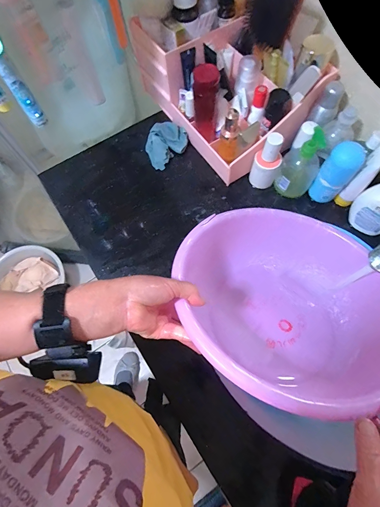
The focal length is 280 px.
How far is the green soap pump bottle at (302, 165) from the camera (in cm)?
52.9
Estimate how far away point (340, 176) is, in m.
0.493
